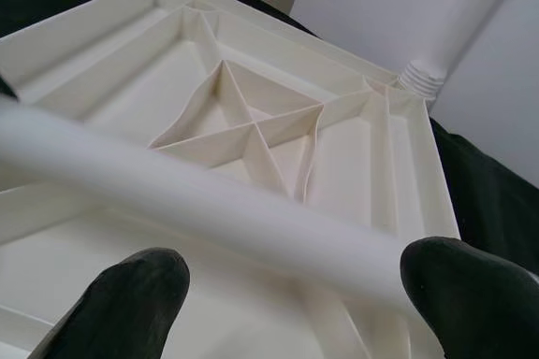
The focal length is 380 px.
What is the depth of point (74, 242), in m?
0.172
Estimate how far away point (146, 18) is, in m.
0.332
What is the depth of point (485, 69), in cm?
38.3
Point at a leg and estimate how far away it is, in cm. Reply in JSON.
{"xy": [198, 209], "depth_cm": 14.2}
